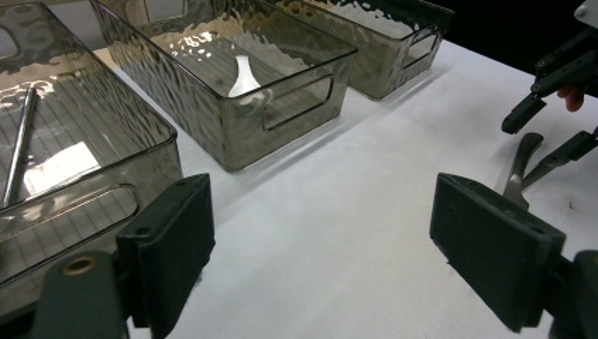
1. What distance separates the spoon @ (x=244, y=76) from point (x=241, y=61)?
[A] 2.0 cm
[B] 3.6 cm
[B]
2. Tell me if the spoon @ (x=244, y=76) is farther away than point (x=74, y=262).
[A] No
[B] Yes
[B]
3. please estimate depth for point (x=388, y=300)
[A] 12.5 cm
[B] 20.4 cm
[B]
4. Would you say point (x=351, y=106) sits under 30 cm away from the camera?
[A] Yes
[B] No
[B]
5. From the camera, how far is point (x=241, y=61)?
[A] 8.4 cm
[B] 17.7 cm
[C] 37.1 cm
[D] 4.0 cm
[C]
6. Estimate, in the real 3D scene, the distance from point (x=511, y=250) to point (x=388, y=300).
[A] 58.9 cm
[B] 15.2 cm
[C] 37.5 cm
[D] 23.9 cm
[B]
